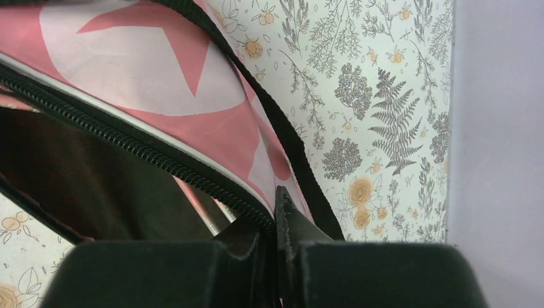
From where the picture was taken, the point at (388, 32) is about 367 mm away.
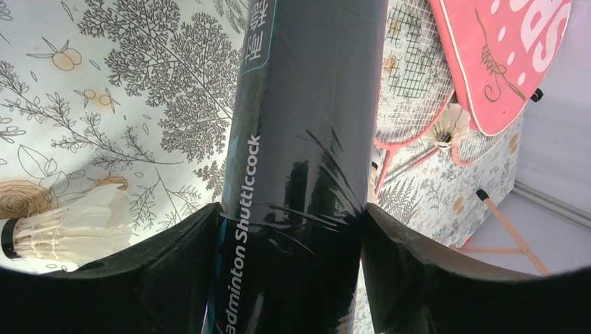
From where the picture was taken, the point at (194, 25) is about 212 mm away.
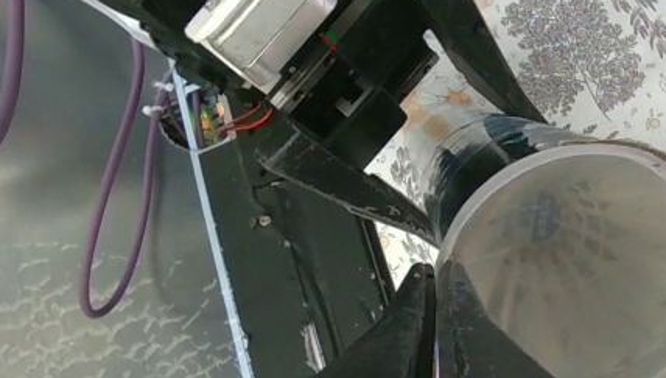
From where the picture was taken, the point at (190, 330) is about 591 mm away.
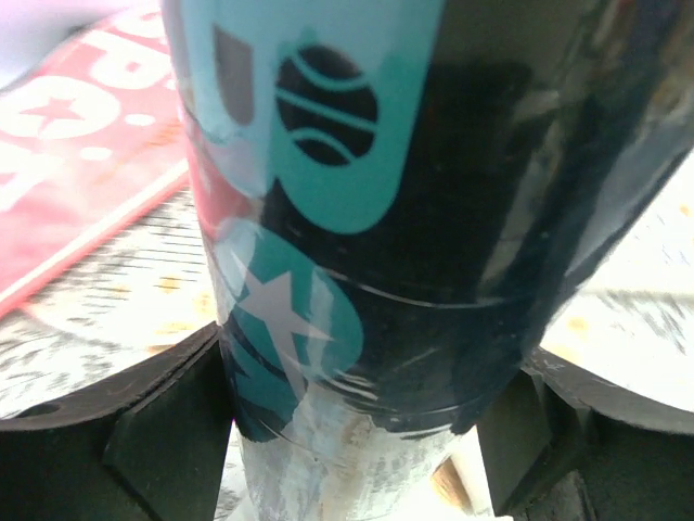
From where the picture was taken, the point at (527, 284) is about 67 mm away.
